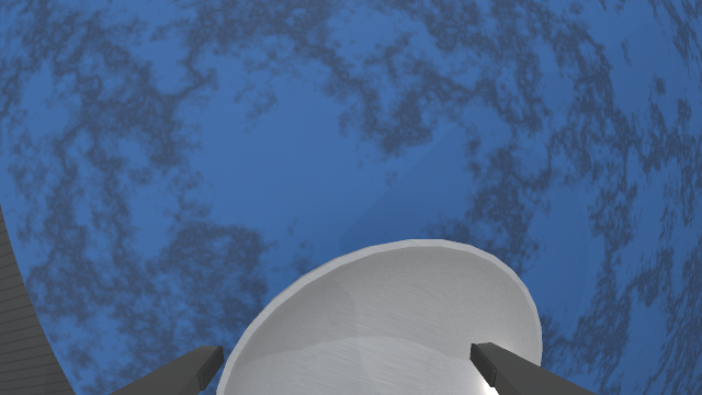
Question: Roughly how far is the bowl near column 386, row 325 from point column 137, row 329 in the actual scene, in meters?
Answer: 0.14

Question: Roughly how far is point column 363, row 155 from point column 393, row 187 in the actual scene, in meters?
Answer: 0.02

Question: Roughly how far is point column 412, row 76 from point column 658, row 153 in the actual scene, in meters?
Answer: 0.28

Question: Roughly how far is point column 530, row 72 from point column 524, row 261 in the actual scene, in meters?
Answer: 0.13

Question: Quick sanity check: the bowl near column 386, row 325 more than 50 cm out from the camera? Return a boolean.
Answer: False

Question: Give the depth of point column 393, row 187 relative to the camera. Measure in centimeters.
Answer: 19

